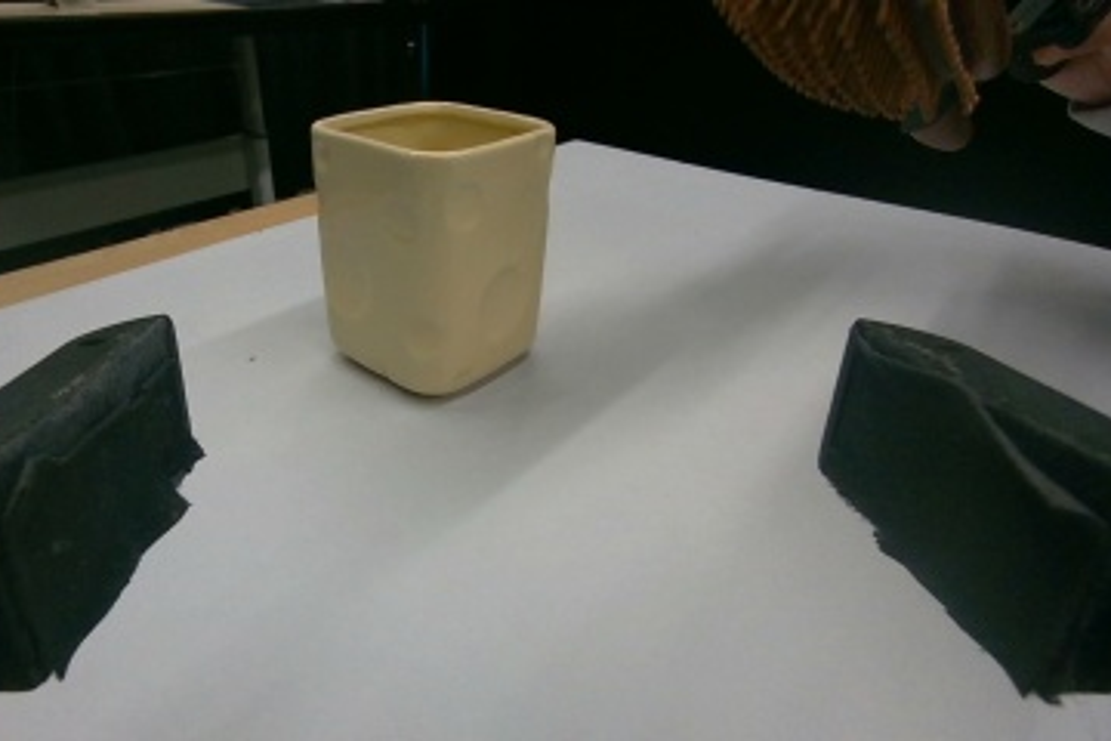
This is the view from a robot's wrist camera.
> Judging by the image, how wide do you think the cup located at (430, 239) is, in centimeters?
Looks like 9.8 centimeters.
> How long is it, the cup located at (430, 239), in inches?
It's 5.5 inches long.
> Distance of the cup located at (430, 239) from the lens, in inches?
It's 10.0 inches away.
